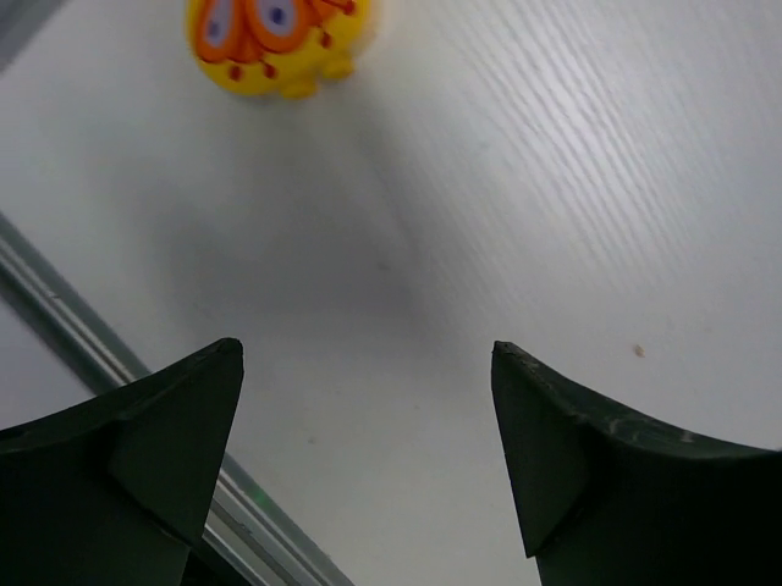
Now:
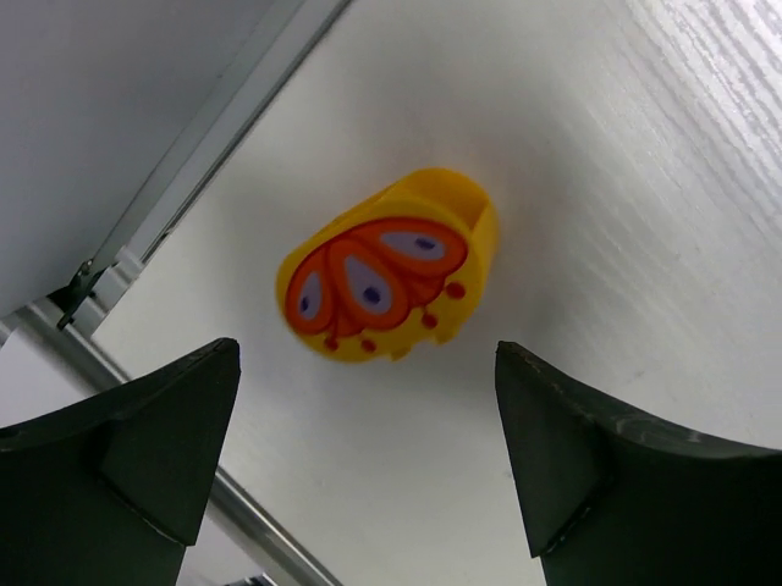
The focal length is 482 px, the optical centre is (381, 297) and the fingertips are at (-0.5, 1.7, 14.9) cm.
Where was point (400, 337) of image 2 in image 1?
[298, 59]
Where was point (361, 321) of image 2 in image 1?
[263, 44]
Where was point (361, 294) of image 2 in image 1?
[266, 14]
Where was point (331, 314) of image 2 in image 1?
[237, 38]
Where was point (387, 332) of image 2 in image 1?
[287, 54]
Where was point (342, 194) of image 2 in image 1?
out of view
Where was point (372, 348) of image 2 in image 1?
[271, 73]
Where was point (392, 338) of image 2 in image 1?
[291, 61]
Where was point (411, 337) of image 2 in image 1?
[308, 58]
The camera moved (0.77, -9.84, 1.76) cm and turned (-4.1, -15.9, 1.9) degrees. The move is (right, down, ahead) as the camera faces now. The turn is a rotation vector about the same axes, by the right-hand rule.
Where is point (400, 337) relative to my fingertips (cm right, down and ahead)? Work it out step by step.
In image 1: (298, 59)
Lens distortion: small
With the camera's turn undone = (298, 59) rotated by (4.1, 15.9, -1.9) degrees = (424, 18)
Parallax in y = 18 − 337 = -319 px
Pixels from centre = 18 − 297 = -279 px
Depth = (focal length × move down − pixels from centre × move ahead) ÷ parallax = (482 × (-9.84) − (-279) × 1.76) ÷ (-319) = (-4742.88 − (-491.04)) ÷ (-319) = -4251.84 ÷ (-319) = 13.3 cm
Right of the camera = (x − centre x) × depth ÷ focal length = (400 − 381) × 13.3 ÷ 482 = 0.5 cm
Down from the camera = (y − centre y) × depth ÷ focal length = (337 − 297) × 13.3 ÷ 482 = 1.1 cm
From the fingertips = (right, down, depth) − fingertips = (0.5, 1.1, 13.3) − (-0.5, 1.7, 14.9) = (1.0, -0.6, -1.6) cm
Between the fingers? maybe
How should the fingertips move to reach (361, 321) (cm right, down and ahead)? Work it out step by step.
In image 1: (263, 44)
Lens distortion: small
With the camera's turn undone = (263, 44) rotated by (4.1, 15.9, -1.9) degrees = (388, 9)
Parallax in y = 9 − 321 = -312 px
Pixels from centre = 9 − 297 = -288 px
Depth = (focal length × move down − pixels from centre × move ahead) ÷ parallax = (482 × (-9.84) − (-288) × 1.76) ÷ (-312) = (-4742.88 − (-506.88)) ÷ (-312) = -4236 ÷ (-312) = 13.6 cm
Right of the camera = (x − centre x) × depth ÷ focal length = (361 − 381) × 13.6 ÷ 482 = -0.6 cm
Down from the camera = (y − centre y) × depth ÷ focal length = (321 − 297) × 13.6 ÷ 482 = 0.7 cm
From the fingertips = (right, down, depth) − fingertips = (-0.6, 0.7, 13.6) − (-0.5, 1.7, 14.9) = (-0.1, -1.0, -1.3) cm
Between the fingers? maybe
